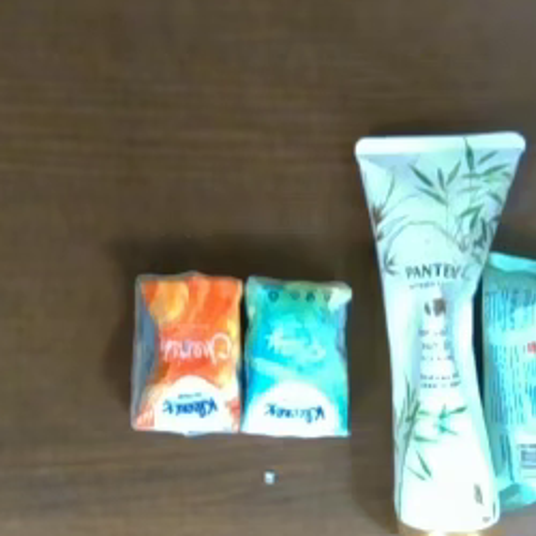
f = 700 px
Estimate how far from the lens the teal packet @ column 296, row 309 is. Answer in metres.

0.325 metres

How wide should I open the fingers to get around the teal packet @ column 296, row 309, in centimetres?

4.7 centimetres

